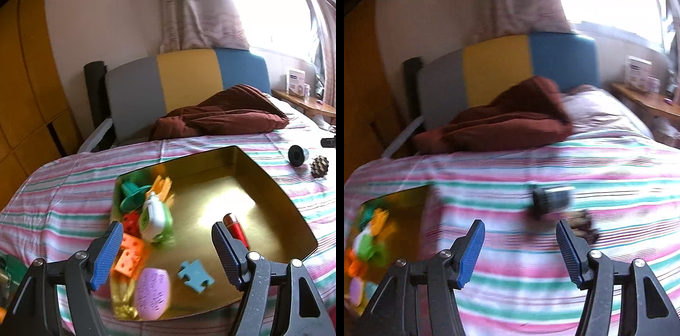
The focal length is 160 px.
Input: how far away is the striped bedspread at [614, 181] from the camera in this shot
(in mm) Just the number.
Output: 274
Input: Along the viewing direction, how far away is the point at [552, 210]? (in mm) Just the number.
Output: 226
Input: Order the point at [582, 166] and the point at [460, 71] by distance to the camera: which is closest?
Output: point at [582, 166]
